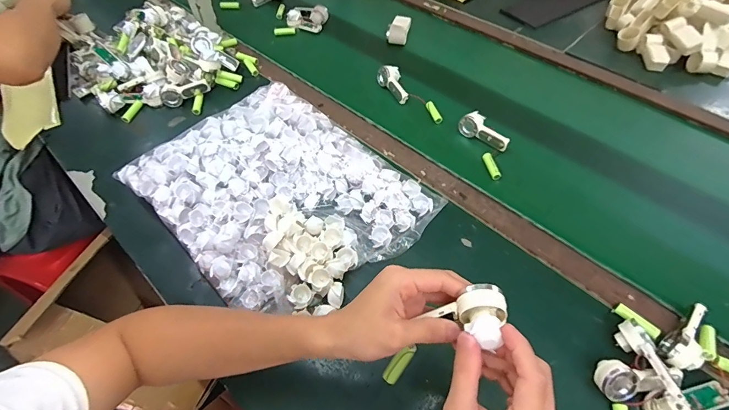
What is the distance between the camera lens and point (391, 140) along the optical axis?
2.183ft

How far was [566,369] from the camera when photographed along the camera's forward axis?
0.436 meters

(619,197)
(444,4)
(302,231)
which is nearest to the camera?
(302,231)

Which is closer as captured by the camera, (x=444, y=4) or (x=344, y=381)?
(x=344, y=381)

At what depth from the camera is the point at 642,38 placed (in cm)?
77.8

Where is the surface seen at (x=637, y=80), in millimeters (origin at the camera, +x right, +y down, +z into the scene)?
(571, -260, 780)

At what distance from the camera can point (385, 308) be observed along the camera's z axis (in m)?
0.318

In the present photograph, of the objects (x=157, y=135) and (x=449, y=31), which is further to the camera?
(x=449, y=31)

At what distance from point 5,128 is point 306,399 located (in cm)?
76.3

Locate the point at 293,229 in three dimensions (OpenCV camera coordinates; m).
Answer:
(-0.099, 0.034, 0.517)

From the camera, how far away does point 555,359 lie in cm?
44.6

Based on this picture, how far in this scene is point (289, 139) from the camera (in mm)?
585

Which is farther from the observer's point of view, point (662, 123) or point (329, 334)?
point (662, 123)

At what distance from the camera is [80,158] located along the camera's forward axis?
67.4 cm

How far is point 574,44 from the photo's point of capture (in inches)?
33.06

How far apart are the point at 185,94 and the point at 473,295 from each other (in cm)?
68.2

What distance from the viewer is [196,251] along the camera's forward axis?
518 mm

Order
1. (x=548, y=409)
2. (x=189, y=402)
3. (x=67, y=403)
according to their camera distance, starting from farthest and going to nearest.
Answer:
(x=189, y=402), (x=67, y=403), (x=548, y=409)

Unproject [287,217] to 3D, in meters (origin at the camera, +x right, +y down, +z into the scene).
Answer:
(-0.109, 0.018, 0.526)

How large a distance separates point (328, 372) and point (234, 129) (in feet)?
1.247

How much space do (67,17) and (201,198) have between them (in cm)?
67.5

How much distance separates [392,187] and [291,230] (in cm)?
16.9

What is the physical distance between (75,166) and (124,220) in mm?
186
